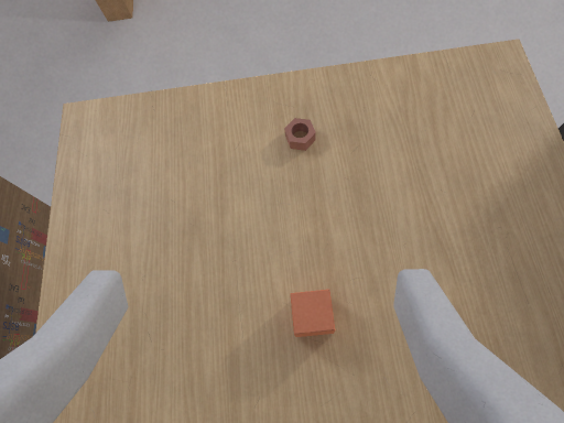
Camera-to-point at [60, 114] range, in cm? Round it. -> 159 cm
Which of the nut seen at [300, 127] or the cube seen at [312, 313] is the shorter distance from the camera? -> the cube
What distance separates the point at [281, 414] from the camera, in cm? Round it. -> 37 cm
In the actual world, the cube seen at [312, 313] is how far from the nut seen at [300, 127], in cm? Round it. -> 22 cm
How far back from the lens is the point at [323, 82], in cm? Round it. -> 50 cm
